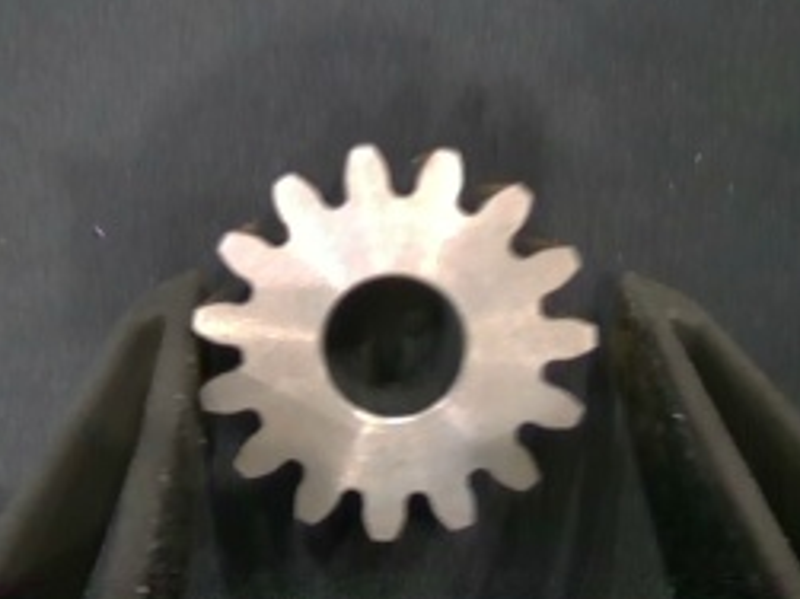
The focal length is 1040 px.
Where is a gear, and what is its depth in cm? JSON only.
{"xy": [396, 336], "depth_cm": 12.9}
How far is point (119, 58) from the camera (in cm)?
12.8
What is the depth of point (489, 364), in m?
0.112
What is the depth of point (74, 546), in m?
0.088
